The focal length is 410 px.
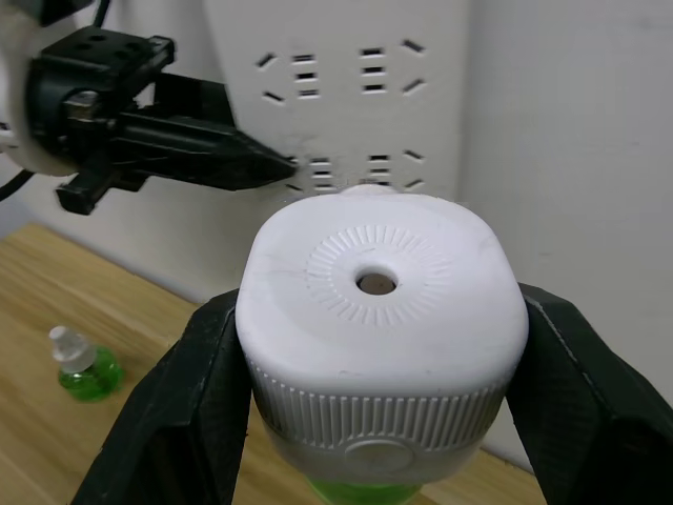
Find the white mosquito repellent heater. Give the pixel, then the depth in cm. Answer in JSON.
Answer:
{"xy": [379, 304], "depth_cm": 7.8}

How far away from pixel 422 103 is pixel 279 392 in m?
0.136

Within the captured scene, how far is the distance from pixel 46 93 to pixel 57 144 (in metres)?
0.021

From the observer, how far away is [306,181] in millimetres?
198

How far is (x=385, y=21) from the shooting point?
0.148 meters

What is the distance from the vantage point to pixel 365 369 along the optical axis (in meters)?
0.066

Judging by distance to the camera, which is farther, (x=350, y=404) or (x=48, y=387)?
(x=48, y=387)

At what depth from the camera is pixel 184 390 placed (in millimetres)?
62

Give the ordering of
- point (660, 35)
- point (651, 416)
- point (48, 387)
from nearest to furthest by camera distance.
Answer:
point (651, 416) → point (660, 35) → point (48, 387)

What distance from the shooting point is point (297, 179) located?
198 millimetres

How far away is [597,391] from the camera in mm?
60

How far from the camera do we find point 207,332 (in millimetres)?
74

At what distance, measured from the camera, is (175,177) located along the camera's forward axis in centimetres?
18.3

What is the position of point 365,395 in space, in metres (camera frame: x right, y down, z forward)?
(0.005, 0.023, 0.066)

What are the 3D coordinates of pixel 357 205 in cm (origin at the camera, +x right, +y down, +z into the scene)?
(0.5, -1.1, 10.1)

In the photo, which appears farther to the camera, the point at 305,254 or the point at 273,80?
the point at 273,80

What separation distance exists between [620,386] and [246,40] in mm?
162
